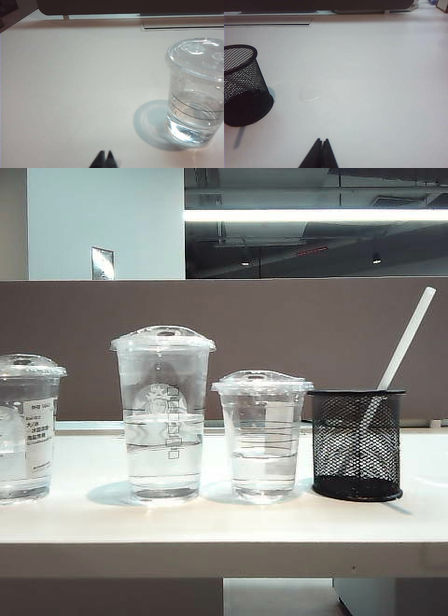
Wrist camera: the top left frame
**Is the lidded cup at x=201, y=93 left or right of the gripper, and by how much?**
3.5 in to the right

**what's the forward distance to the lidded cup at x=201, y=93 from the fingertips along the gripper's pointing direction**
3.3 in

